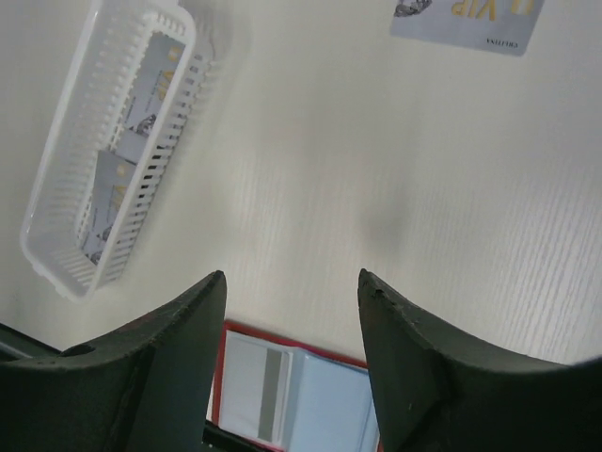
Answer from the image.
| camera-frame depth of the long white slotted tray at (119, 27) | 315 millimetres |
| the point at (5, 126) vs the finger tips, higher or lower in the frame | higher |
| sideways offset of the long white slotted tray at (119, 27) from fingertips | left: 152 millimetres |
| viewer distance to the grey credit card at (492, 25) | 226 millimetres |
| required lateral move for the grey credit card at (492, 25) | right |
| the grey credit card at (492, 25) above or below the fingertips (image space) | above |
